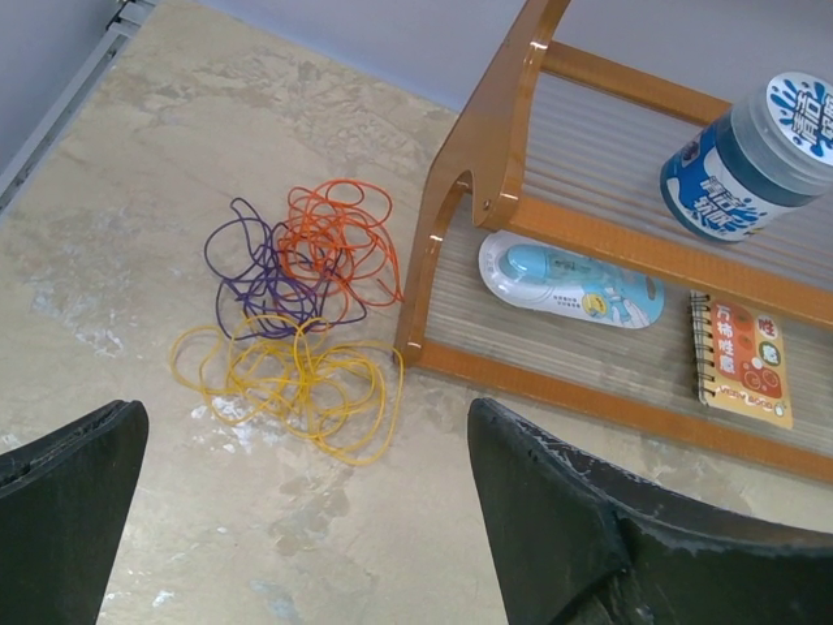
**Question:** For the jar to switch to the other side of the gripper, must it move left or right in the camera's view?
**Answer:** left

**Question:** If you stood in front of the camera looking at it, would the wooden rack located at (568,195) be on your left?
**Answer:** yes

